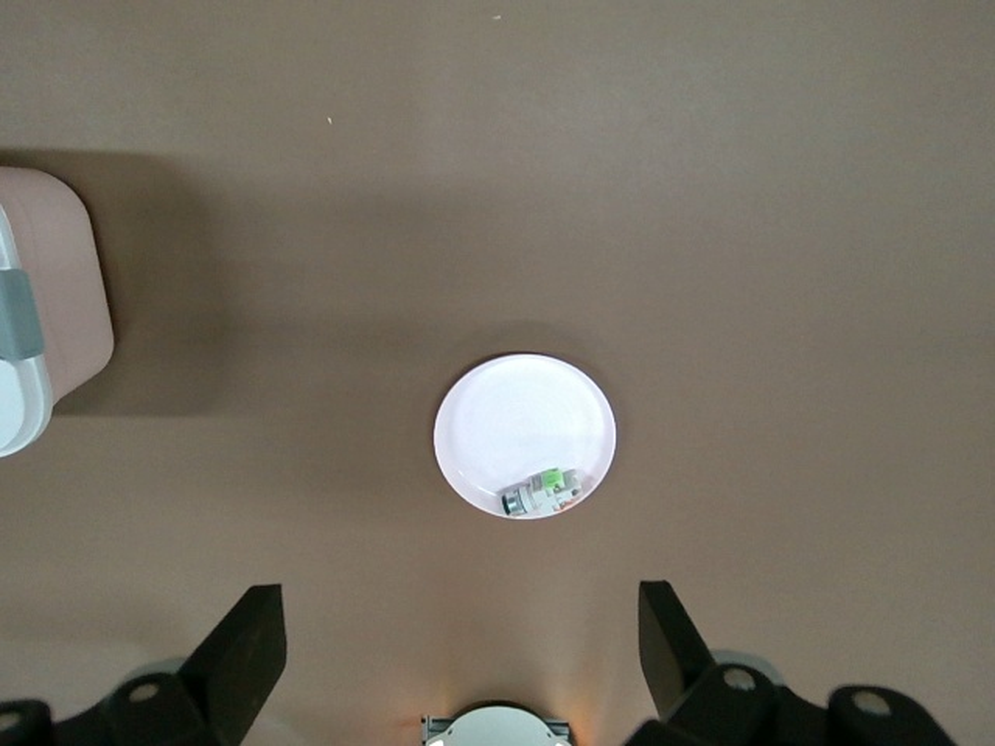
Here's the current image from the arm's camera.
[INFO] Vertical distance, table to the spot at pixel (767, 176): 0.0cm
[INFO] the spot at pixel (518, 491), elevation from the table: 1.6cm
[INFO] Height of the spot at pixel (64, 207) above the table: 4.2cm
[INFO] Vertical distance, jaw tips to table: 43.8cm
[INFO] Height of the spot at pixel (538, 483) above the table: 1.8cm
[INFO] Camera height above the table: 57.2cm
